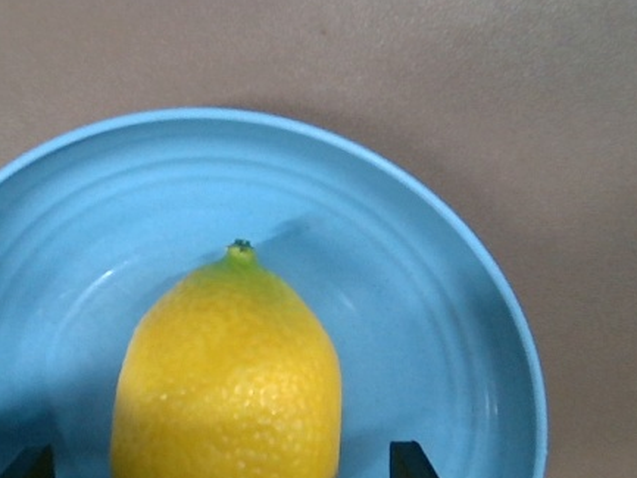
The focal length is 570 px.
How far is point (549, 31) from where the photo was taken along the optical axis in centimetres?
17.5

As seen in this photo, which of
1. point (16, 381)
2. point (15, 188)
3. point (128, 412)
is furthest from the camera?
point (16, 381)

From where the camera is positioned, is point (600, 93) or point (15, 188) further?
point (600, 93)

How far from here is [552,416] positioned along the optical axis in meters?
0.196

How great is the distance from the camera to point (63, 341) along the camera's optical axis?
0.175m

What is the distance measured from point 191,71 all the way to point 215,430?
106 mm

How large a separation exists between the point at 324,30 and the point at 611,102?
0.291 ft

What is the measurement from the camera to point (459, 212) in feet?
0.599

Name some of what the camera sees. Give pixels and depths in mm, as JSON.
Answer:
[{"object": "blue plate", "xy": [81, 271], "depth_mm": 170}, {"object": "yellow lemon", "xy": [228, 418], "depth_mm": 125}]

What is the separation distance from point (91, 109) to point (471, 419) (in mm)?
151

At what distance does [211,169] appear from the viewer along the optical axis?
161 mm

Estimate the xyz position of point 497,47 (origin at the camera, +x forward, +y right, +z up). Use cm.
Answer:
(17.5, 5.3, 5.7)

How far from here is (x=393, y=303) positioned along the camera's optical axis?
0.575ft

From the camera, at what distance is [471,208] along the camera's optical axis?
183 millimetres

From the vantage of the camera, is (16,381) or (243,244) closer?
(243,244)

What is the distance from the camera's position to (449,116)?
0.177m

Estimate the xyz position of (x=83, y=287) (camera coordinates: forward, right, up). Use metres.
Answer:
(0.172, -0.074, -0.015)

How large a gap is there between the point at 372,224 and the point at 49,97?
10.7cm
